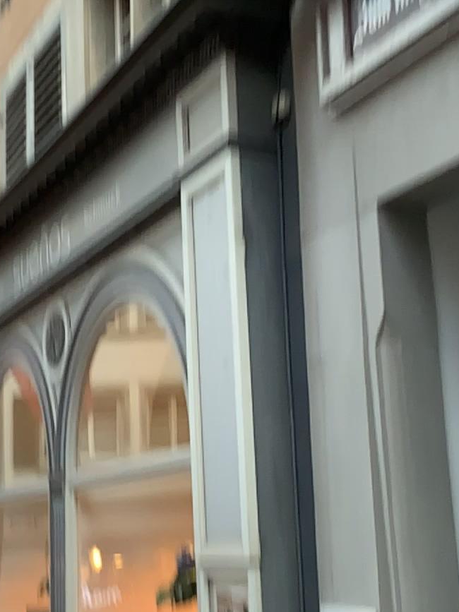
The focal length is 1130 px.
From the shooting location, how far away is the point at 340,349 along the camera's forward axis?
13.8 ft

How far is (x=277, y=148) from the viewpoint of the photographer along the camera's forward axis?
4.81m

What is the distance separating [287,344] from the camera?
461 cm

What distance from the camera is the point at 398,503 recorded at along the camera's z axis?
12.9 feet

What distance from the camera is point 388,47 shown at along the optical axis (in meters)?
3.95

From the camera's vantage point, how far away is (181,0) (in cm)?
475

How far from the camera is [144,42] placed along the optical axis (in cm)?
493

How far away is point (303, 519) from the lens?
14.7 feet
